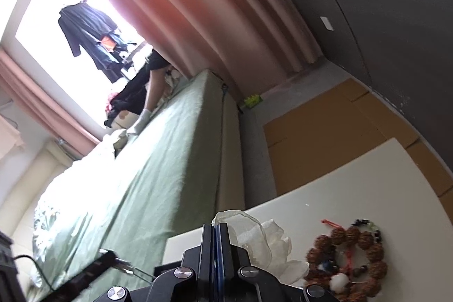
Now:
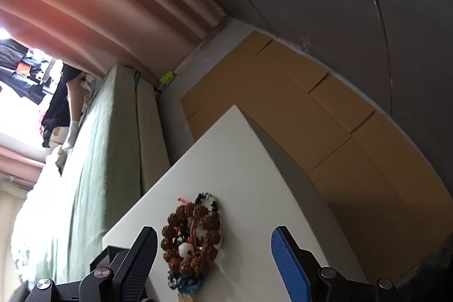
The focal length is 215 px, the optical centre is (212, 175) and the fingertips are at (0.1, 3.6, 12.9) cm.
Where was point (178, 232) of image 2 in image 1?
[330, 260]
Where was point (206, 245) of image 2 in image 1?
[370, 278]
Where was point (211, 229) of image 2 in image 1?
[376, 261]
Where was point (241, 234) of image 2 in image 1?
[404, 271]
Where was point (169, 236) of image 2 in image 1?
[316, 262]
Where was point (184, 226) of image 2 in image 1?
[332, 254]
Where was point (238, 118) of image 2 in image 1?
[399, 151]
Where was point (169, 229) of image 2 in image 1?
[318, 253]
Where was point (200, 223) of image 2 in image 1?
[369, 252]
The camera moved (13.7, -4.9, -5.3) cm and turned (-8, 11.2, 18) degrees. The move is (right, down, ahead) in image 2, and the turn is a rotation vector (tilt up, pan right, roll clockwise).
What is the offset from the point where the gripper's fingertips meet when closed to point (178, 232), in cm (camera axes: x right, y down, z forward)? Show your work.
In image 1: (330, 260)
Lens distortion: too large to triangulate
Estimated depth ≈ 26.2 cm
Right of the camera ≈ -4.2 cm
Down from the camera ≈ 7.2 cm
Offset = (right, down, depth) - fingertips = (-4.2, 7.2, 26.2) - (0.1, 3.6, 12.9) = (-4.3, 3.6, 13.3) cm
Would closing now pinch that exact spot? no
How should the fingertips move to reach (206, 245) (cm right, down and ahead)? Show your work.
In image 1: (370, 278)
Lens distortion: too large to triangulate
Estimated depth ≈ 22.2 cm
Right of the camera ≈ -0.7 cm
Down from the camera ≈ 7.5 cm
Offset = (right, down, depth) - fingertips = (-0.7, 7.5, 22.2) - (0.1, 3.6, 12.9) = (-0.8, 3.9, 9.3) cm
Would closing now pinch that exact spot? no
